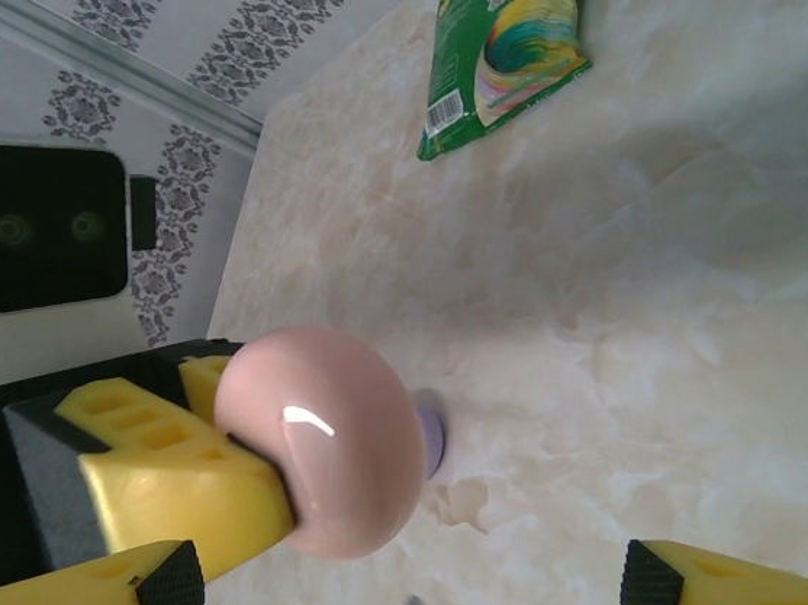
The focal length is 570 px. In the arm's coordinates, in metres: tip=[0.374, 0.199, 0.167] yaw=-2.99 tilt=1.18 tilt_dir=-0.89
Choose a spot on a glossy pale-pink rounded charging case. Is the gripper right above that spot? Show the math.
Glossy pale-pink rounded charging case: at (325, 443)
Where the gripper would land: (790, 602)
Error right in the image ~ -0.010 m
Error up in the image ~ 0.021 m
Image right, in the arm's axes = (cos(yaw), sin(yaw)) = (cos(-2.99), sin(-2.99)) = (-0.989, -0.151)
Image up, in the arm's axes = (-sin(yaw), cos(yaw)) = (0.151, -0.989)
Move = error right * image right + error up * image up = -0.010 * (-0.989, -0.151) + 0.021 * (0.151, -0.989) = (0.013, -0.019) m
Target = tip + move = (0.374, 0.199) + (0.013, -0.019) = (0.387, 0.180) m
Length of the move = sqrt(0.013**2 + (-0.019)**2) = 0.023 m
Lined up (within 0.02 m)? 0.023 >= 0.02, so no
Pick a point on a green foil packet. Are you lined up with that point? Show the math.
Green foil packet: at (505, 66)
Where the gripper would land: (790, 602)
Error right in the image ~ -0.056 m
Error up in the image ~ 0.291 m
Image right, in the arm's axes = (cos(yaw), sin(yaw)) = (cos(-2.99), sin(-2.99)) = (-0.989, -0.151)
Image up, in the arm's axes = (-sin(yaw), cos(yaw)) = (0.151, -0.989)
Move = error right * image right + error up * image up = -0.056 * (-0.989, -0.151) + 0.291 * (0.151, -0.989) = (0.099, -0.279) m
Target = tip + move = (0.374, 0.199) + (0.099, -0.279) = (0.473, -0.080) m
Length of the move = sqrt(0.099**2 + (-0.279)**2) = 0.296 m
Lined up (within 0.02 m)? 0.296 >= 0.02, so no
